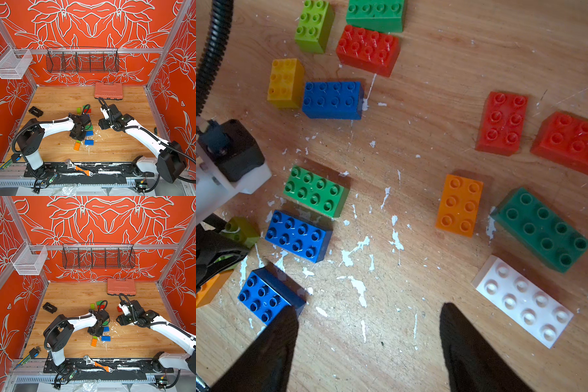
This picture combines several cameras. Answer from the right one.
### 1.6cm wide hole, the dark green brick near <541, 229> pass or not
nope

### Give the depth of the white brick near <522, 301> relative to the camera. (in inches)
7.0in

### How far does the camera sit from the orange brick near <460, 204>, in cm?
19.7cm

